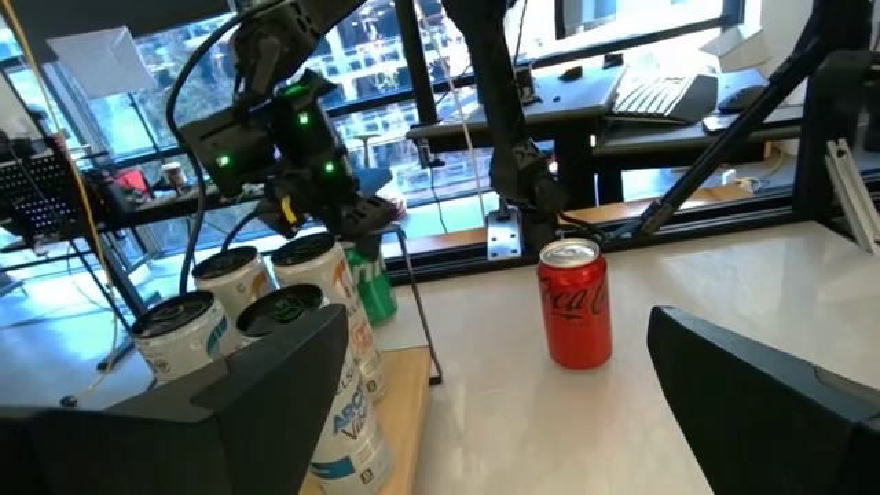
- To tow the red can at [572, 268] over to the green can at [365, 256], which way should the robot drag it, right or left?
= left
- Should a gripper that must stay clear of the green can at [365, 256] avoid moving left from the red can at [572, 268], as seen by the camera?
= yes
